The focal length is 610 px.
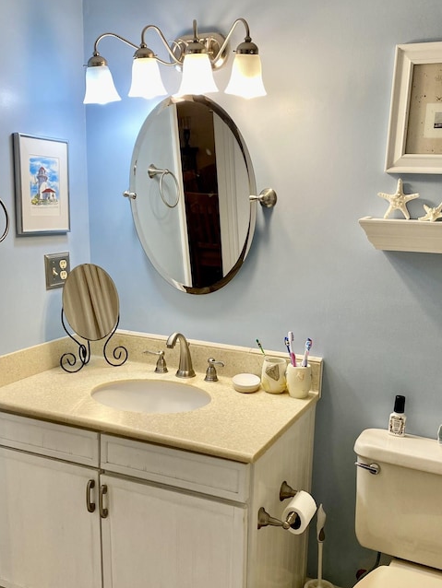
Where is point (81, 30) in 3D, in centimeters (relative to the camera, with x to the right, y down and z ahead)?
(-51, -95, 230)

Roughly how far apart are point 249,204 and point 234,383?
61cm

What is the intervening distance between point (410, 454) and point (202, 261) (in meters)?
0.96

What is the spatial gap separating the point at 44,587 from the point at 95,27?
1.97m

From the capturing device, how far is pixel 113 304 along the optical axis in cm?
232

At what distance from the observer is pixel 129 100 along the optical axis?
225cm

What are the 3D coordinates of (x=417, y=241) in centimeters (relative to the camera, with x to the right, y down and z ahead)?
(57, -15, 177)

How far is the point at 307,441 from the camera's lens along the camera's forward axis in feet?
6.69

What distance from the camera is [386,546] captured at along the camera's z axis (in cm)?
185

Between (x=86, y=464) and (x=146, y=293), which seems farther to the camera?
(x=146, y=293)

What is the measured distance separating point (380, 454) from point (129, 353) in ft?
3.43

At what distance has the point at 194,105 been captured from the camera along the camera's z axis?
2.12 m

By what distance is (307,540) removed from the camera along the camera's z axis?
2.16m

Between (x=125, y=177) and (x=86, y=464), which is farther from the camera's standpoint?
(x=125, y=177)

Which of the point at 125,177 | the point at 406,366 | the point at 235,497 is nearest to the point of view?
the point at 235,497

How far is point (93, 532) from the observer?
73.4 inches

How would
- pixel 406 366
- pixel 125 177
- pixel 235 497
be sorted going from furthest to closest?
pixel 125 177, pixel 406 366, pixel 235 497

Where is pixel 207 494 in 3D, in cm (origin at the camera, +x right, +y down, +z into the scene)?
(-4, 56, 166)

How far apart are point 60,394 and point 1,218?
1.99ft

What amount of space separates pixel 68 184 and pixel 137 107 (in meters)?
0.38

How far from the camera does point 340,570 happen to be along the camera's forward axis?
6.92 feet

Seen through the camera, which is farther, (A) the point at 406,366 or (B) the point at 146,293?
(B) the point at 146,293

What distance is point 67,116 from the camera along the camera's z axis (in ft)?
7.45
